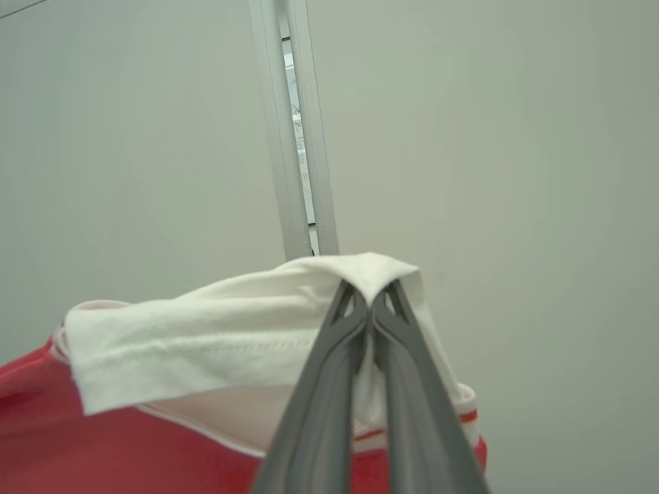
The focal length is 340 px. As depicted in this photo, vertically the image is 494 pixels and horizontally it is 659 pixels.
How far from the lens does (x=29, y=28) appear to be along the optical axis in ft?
1.714

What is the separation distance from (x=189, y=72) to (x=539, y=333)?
570 mm

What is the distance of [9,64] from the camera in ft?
1.761

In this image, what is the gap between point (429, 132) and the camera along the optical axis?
1.316ft

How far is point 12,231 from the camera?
0.563 metres

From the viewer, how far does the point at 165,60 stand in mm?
474

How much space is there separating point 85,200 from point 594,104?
69.3cm

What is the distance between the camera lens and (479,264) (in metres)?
0.402

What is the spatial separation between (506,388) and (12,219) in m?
0.782

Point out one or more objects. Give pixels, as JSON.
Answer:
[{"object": "white sleeve", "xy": [206, 335]}]

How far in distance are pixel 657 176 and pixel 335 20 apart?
42.4 cm

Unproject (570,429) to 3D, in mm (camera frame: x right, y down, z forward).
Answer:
(304, 232, 396)

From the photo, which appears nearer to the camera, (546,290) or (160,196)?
(546,290)

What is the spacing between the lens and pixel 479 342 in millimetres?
412

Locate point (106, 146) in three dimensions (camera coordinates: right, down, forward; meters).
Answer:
(-0.324, -0.146, 0.508)

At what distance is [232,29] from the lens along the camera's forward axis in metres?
0.447

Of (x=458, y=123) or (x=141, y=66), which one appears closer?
(x=458, y=123)
